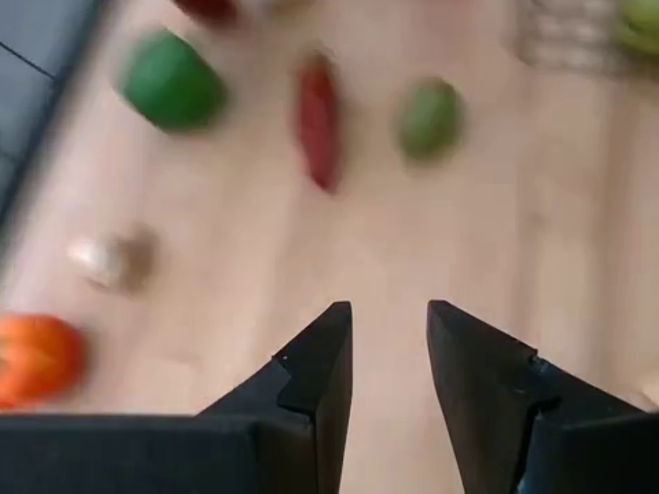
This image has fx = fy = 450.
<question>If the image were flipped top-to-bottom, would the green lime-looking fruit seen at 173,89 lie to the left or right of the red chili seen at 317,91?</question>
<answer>left</answer>
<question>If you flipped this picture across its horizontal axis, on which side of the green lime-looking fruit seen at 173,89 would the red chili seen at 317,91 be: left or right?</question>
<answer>right</answer>
